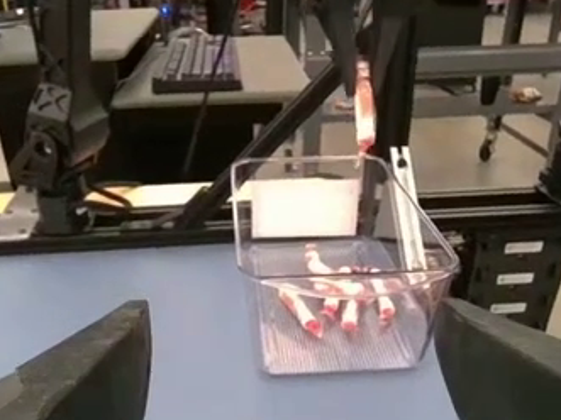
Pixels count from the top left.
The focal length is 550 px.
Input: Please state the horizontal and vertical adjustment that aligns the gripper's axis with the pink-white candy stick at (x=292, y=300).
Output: Right 0.9 inches and down 4.5 inches.
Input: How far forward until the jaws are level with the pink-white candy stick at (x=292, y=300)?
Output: Approx. 9.7 inches.
